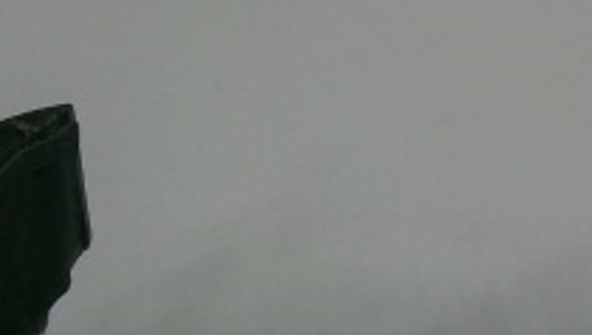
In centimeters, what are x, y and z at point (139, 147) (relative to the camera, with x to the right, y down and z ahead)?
(-5.3, -0.7, 21.0)

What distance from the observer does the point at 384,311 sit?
0.543ft

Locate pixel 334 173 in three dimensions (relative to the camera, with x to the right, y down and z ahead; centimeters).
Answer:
(1.3, 0.2, 19.9)

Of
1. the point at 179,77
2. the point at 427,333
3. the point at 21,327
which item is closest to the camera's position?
the point at 21,327

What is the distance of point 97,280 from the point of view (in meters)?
0.176

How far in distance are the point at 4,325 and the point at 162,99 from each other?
0.516 ft

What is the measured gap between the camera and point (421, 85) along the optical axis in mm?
226

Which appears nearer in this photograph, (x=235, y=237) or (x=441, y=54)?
(x=235, y=237)

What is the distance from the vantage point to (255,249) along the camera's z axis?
0.592 ft

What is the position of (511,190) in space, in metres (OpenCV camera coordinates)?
(0.068, 0.007, 0.191)

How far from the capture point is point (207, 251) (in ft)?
0.591

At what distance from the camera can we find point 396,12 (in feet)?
0.851

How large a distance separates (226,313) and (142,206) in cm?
4.7

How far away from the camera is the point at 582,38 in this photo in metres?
0.242

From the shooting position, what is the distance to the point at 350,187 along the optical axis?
7.67 inches

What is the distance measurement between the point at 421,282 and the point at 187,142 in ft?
0.299

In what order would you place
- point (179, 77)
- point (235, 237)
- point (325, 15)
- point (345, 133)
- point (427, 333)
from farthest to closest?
point (325, 15), point (179, 77), point (345, 133), point (235, 237), point (427, 333)

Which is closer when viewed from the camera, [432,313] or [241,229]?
[432,313]

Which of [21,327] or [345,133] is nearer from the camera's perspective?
[21,327]

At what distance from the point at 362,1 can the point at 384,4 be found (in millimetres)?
10

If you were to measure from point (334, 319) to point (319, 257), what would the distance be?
0.020 metres

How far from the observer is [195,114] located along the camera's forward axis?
220mm

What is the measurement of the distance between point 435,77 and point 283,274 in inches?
4.01
